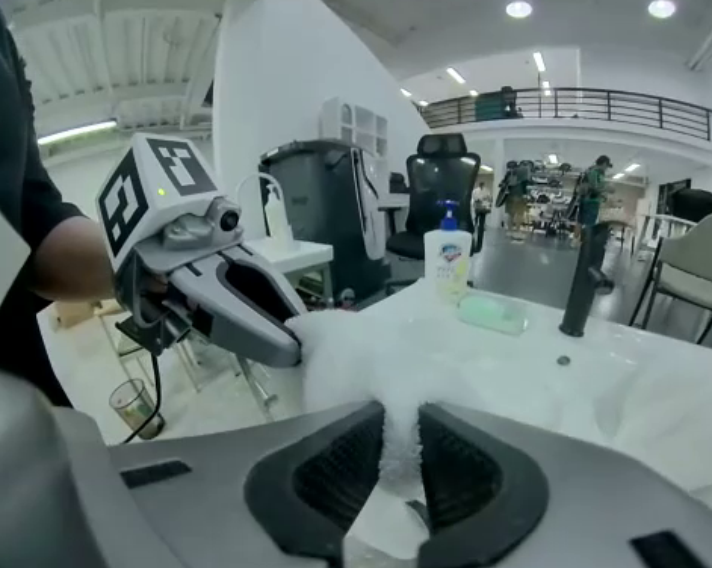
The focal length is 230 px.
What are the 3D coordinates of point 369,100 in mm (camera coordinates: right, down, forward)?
(88, -2632, 2779)

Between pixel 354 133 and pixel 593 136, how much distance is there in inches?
213.26

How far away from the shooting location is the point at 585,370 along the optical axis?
0.216 metres

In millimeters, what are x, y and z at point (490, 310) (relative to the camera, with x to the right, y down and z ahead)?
(235, 47, 354)

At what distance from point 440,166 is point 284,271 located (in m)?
1.262

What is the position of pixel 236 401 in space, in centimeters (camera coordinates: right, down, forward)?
(-76.5, 71.2, 129.3)

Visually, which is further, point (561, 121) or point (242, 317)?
point (561, 121)

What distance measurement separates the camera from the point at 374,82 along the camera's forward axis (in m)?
2.765

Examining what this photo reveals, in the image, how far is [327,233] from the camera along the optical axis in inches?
53.58

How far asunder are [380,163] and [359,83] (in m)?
1.205

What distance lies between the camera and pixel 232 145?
1.271m

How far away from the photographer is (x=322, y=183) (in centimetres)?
127.4

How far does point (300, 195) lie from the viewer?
130.3 centimetres

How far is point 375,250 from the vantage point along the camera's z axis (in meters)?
1.629

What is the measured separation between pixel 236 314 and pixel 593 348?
1.532 ft

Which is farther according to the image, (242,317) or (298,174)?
(298,174)

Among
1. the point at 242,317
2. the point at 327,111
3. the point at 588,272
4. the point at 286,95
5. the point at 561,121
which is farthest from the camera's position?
the point at 561,121

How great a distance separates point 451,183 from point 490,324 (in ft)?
4.456

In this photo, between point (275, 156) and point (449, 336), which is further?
point (275, 156)

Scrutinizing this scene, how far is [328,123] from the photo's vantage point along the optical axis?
2423 mm

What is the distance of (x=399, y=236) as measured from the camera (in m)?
1.423

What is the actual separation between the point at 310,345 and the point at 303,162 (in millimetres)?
1346

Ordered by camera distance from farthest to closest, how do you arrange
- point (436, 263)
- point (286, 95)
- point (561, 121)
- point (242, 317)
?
point (561, 121)
point (286, 95)
point (436, 263)
point (242, 317)
